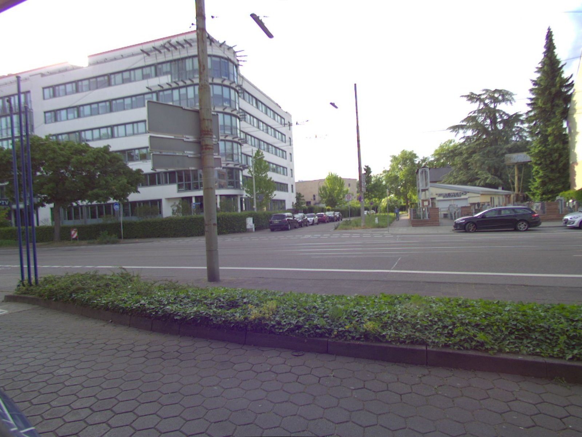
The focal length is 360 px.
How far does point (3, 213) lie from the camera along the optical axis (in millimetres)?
42582

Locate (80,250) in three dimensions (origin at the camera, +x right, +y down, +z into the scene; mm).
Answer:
(-15233, 2236, 25973)

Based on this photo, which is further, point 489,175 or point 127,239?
point 489,175

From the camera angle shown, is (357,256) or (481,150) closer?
(357,256)

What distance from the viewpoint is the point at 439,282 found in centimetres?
870

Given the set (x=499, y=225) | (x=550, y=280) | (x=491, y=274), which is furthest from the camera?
(x=499, y=225)

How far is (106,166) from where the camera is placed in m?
31.7

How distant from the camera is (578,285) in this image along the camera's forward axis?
767 centimetres

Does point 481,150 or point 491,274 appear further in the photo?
point 481,150

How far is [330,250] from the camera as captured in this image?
16354 millimetres

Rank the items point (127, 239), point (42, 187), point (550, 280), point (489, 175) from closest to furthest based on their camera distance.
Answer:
1. point (550, 280)
2. point (42, 187)
3. point (127, 239)
4. point (489, 175)

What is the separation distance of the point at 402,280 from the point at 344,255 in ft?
19.3

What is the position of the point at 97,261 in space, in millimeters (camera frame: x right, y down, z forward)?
(-9233, 1985, 17175)

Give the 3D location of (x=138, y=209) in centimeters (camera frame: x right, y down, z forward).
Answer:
(-1701, -95, 4025)

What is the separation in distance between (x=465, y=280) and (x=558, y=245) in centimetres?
756

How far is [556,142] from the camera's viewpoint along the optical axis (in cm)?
3826

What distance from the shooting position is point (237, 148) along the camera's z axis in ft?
142

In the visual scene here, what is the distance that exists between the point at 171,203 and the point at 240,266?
32.9 metres

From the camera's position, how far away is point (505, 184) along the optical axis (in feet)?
227

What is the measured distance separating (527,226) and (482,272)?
16054 mm

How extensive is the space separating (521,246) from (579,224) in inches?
448

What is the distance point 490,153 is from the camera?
71395mm

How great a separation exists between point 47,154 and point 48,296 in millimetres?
27402
